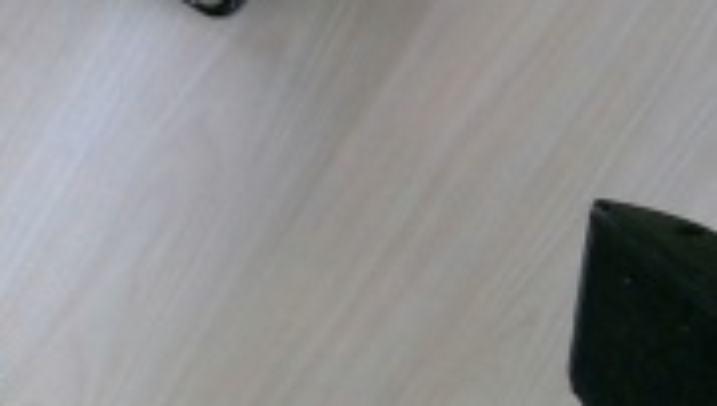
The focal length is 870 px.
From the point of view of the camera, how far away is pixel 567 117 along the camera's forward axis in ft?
1.369

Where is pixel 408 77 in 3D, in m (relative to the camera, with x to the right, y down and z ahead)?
(0.021, -0.058, 0.407)

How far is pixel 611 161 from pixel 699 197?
0.142 feet

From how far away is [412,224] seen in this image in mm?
418

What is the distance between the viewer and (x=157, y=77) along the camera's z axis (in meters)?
0.395

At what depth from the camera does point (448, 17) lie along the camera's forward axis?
15.93 inches

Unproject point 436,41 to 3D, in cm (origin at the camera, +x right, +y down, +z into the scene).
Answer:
(3.3, -7.3, 40.6)

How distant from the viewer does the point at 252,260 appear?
413 mm

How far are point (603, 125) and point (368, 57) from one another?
0.364 ft

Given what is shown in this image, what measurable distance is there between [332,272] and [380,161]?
58mm

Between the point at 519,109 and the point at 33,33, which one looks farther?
the point at 519,109

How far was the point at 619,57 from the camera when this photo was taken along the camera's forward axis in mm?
415

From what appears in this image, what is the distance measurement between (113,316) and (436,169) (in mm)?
170

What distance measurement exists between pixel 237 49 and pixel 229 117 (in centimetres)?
3.1

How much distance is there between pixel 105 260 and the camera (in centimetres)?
40.6

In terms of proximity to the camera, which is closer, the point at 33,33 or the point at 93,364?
the point at 33,33

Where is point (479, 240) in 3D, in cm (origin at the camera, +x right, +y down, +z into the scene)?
(5.5, 1.8, 42.3)

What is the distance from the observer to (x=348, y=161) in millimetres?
411

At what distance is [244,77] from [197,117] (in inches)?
1.14

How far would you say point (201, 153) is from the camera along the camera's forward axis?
40.2 cm
